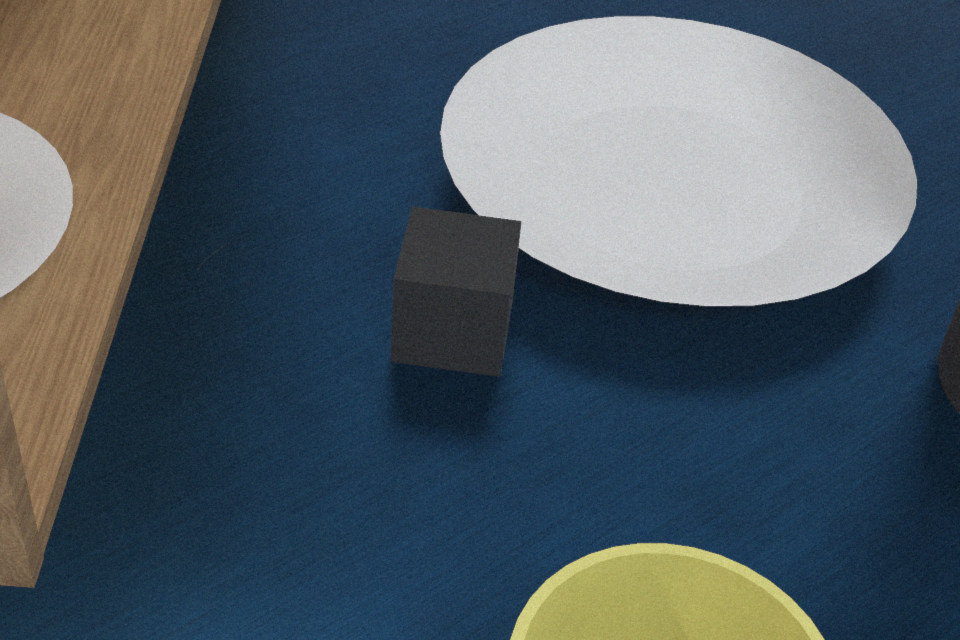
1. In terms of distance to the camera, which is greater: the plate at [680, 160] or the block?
That's the plate.
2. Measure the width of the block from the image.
42mm wide.
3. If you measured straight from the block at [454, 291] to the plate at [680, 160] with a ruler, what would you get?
That's roughly 166mm.
